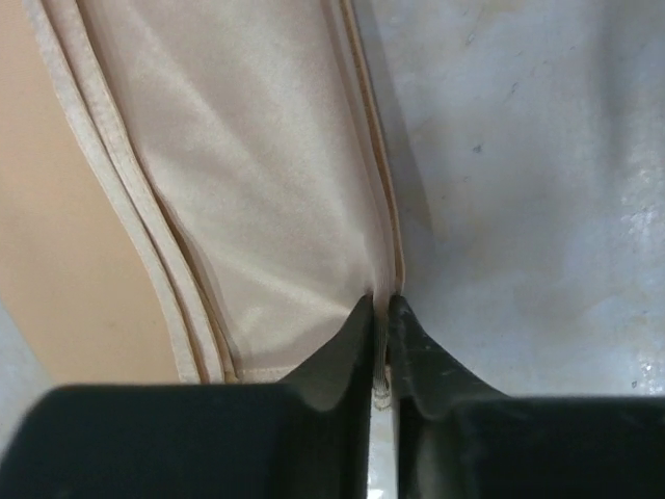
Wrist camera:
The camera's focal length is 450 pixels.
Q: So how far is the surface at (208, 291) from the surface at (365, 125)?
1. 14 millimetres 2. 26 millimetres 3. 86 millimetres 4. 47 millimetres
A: 3
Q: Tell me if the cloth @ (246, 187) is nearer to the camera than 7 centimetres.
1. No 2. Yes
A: 1
